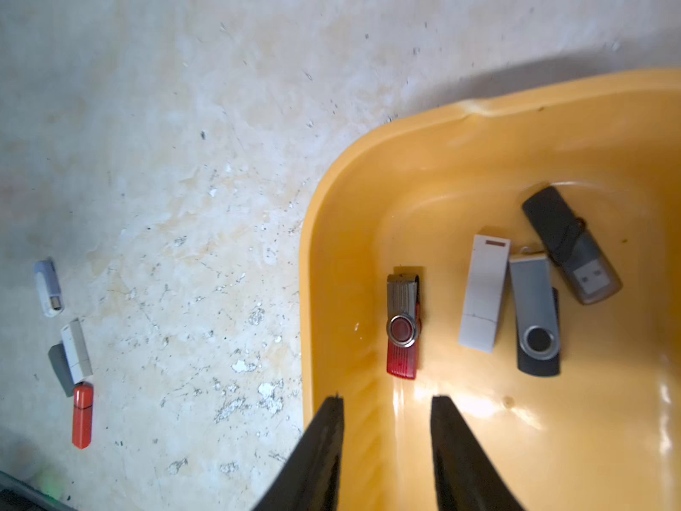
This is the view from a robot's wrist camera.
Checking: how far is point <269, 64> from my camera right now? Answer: about 210 mm
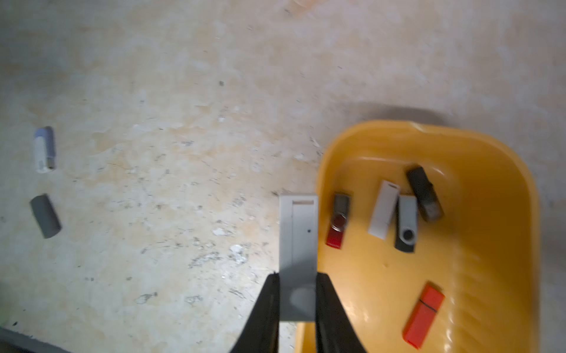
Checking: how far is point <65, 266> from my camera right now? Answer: about 255 mm
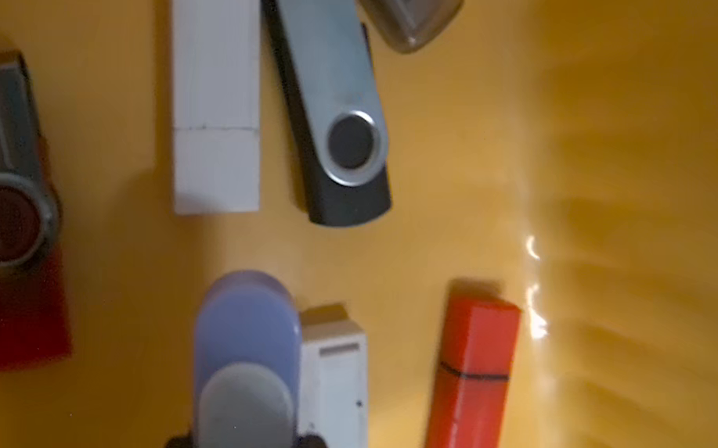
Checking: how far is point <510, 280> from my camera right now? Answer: about 150 mm
